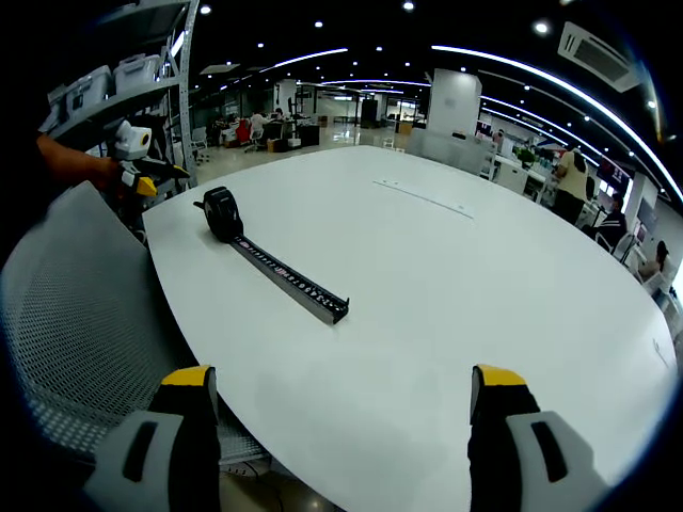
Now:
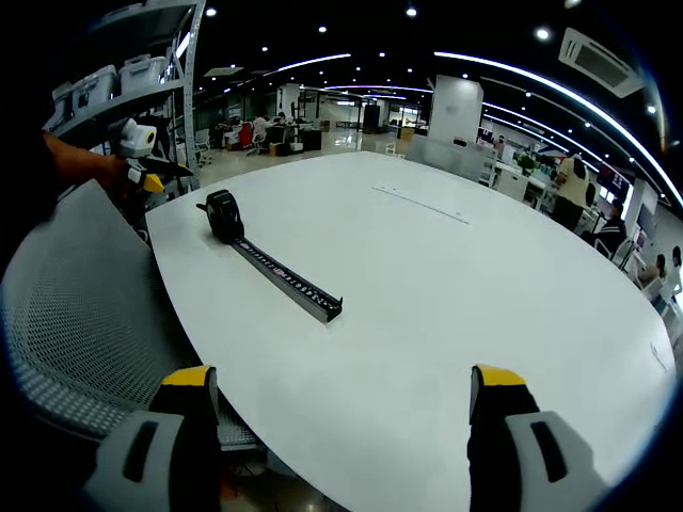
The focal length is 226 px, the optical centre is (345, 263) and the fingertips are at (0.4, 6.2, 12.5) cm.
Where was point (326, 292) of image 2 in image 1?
[331, 293]
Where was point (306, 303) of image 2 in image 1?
[311, 304]
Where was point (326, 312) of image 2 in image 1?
[332, 314]
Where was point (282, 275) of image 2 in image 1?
[284, 275]
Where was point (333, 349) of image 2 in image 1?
[338, 348]
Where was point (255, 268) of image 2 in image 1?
[255, 267]
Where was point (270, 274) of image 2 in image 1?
[271, 274]
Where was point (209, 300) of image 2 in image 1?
[208, 301]
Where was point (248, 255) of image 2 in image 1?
[248, 254]
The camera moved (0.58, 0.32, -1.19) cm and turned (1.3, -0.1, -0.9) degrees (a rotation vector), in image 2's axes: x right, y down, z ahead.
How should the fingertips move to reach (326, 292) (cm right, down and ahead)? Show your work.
In image 1: (331, 293)
Lens distortion: small
Without the rotation = (331, 293) rotated by (-1.3, 0.1, 0.9) degrees = (331, 298)
Shift in y = 298 - 292 = 6 px, too small to triangulate
Depth ≈ 26.8 cm
Right of the camera = (x - centre x) * depth / focal length = (326 - 345) * 26.8 / 226 = -2.3 cm
Down from the camera = (y - centre y) * depth / focal length = (292 - 263) * 26.8 / 226 = 3.4 cm
Offset = (right, down, depth) - fingertips = (-2.3, 3.4, 26.8) - (0.4, 6.2, 12.5) = (-2.7, -2.8, 14.3) cm
Between the fingers? no
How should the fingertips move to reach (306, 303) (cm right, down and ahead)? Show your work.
In image 1: (311, 304)
Lens distortion: small
Without the rotation = (311, 304) rotated by (-1.3, 0.1, 0.9) degrees = (311, 309)
Shift in y = 309 - 303 = 6 px, too small to triangulate
Depth ≈ 26.3 cm
Right of the camera = (x - centre x) * depth / focal length = (306 - 345) * 26.3 / 226 = -4.5 cm
Down from the camera = (y - centre y) * depth / focal length = (303 - 263) * 26.3 / 226 = 4.7 cm
Offset = (right, down, depth) - fingertips = (-4.5, 4.7, 26.3) - (0.4, 6.2, 12.5) = (-4.9, -1.5, 13.8) cm
Between the fingers? no
